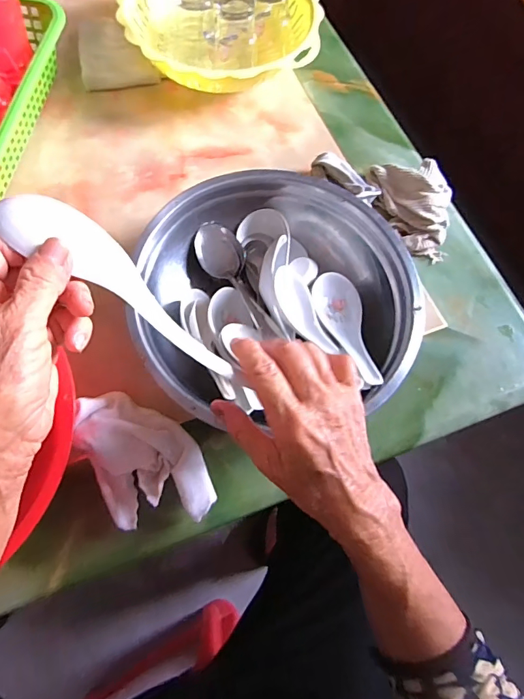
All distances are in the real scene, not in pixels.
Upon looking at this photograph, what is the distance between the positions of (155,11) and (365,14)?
767 millimetres

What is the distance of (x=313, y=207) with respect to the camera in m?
0.454

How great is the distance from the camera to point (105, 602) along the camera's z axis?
2.578 ft

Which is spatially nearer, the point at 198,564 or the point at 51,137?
the point at 51,137

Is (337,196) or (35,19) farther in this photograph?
(35,19)

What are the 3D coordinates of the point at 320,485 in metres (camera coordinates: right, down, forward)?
(0.033, 0.080, 0.273)

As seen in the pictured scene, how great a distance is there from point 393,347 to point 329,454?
0.547 feet

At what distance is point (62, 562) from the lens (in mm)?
366

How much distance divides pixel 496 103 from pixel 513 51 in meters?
0.095

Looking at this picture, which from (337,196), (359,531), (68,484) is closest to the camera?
(359,531)

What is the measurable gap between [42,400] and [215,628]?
25.16 inches

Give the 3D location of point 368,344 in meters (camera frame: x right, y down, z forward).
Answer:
(0.096, -0.007, 0.421)

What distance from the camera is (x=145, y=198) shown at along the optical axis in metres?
0.496

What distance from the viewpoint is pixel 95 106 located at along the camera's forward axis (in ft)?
1.732

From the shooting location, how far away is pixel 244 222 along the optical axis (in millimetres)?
463

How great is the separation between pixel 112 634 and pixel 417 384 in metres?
0.696

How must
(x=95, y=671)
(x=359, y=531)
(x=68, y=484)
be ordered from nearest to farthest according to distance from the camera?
(x=359, y=531) → (x=68, y=484) → (x=95, y=671)

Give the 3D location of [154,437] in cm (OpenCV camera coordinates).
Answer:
(-9.5, 7.4, 37.4)

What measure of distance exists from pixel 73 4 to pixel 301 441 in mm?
686

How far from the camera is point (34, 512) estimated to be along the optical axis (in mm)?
304

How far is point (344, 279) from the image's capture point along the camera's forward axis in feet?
1.464

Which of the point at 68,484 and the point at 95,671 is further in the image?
the point at 95,671

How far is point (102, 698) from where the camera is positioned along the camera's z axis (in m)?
0.727
